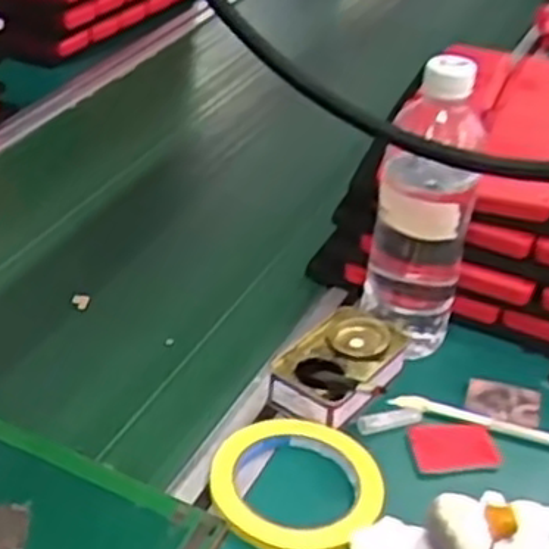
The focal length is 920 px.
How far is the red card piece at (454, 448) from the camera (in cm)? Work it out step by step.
Edge pixels: (410, 451), (495, 442)
True span: about 5.6 cm
Span in the image = sqrt((495 - 410)^2 + (451 - 442)^2) = 85 px
Distance = focal length * true span / span in the image = 920 * 5.6 / 85 = 60.6 cm
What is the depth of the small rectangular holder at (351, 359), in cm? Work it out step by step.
Edge pixels: (302, 393), (391, 323)
True span: about 8.1 cm
Span in the image = sqrt((391 - 302)^2 + (393 - 323)^2) = 113 px
Distance = focal length * true span / span in the image = 920 * 8.1 / 113 = 65.9 cm
